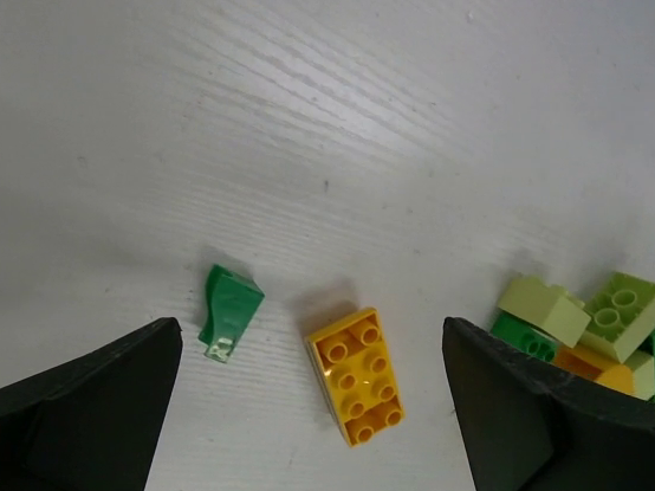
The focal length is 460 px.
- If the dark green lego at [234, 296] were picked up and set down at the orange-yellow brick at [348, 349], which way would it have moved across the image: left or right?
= right
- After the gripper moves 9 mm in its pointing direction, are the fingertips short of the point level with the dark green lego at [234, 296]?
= Yes.
